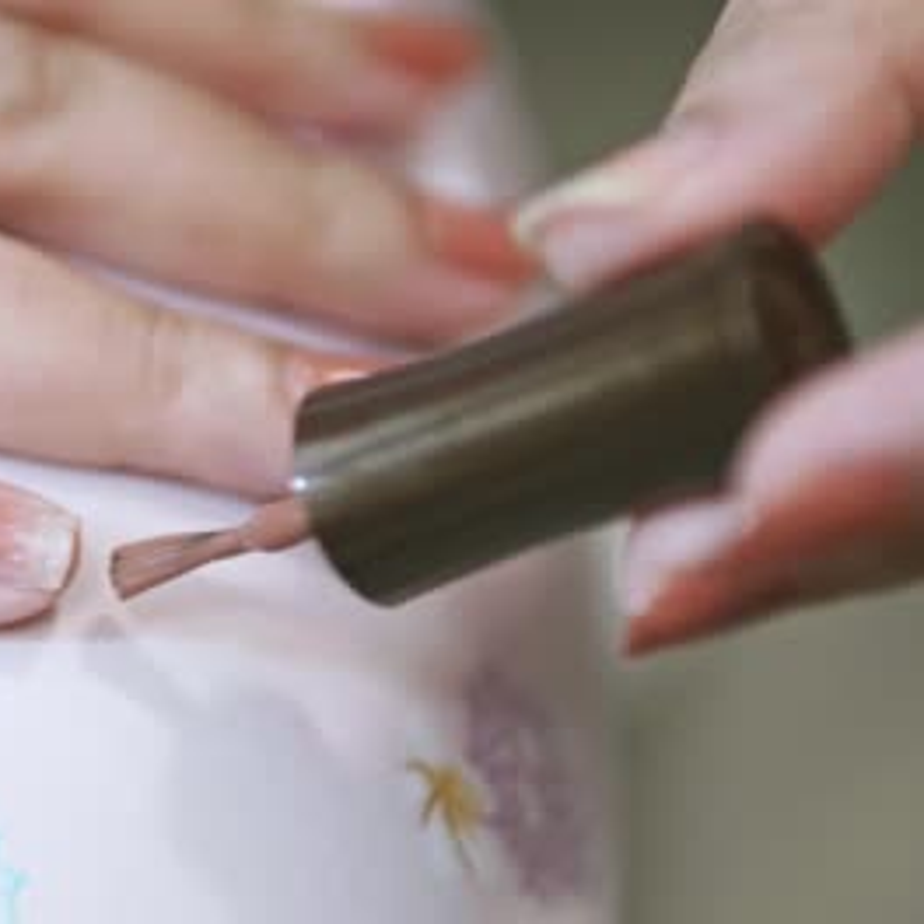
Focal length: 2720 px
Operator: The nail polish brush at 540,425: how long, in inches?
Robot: 2.0
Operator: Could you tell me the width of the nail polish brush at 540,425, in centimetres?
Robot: 1.4
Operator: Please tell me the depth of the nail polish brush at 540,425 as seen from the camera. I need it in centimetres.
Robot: 18.2
